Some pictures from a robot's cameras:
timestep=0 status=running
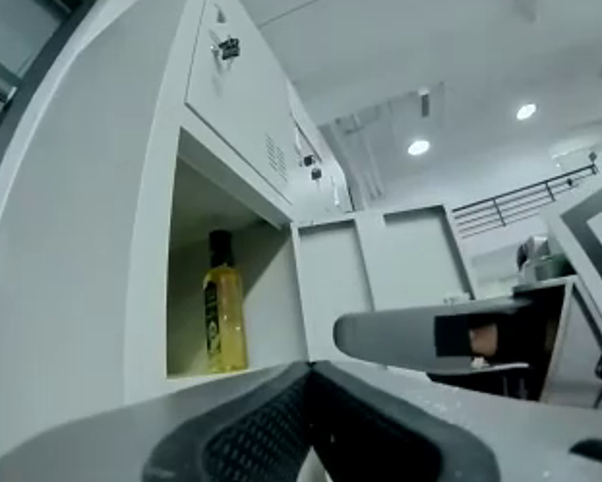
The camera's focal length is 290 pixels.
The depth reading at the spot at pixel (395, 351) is 141mm.
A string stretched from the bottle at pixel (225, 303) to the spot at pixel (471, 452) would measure 377mm.
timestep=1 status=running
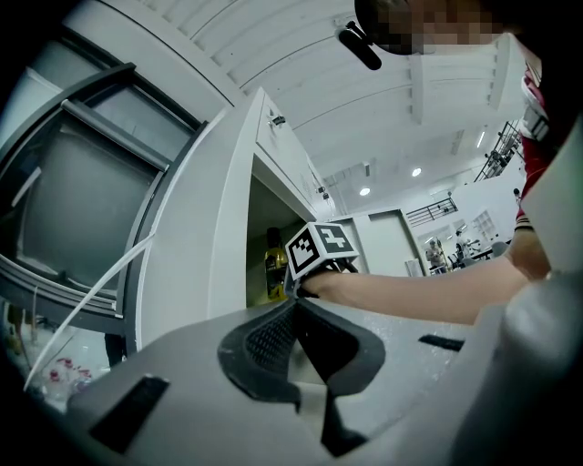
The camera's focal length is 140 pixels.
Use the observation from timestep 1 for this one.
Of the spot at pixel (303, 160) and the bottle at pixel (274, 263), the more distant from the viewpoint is the spot at pixel (303, 160).
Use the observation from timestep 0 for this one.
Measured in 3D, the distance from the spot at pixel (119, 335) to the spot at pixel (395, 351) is 153mm.
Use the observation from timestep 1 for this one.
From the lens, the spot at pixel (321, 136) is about 1544mm away.
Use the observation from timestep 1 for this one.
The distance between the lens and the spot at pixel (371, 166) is 3730mm.
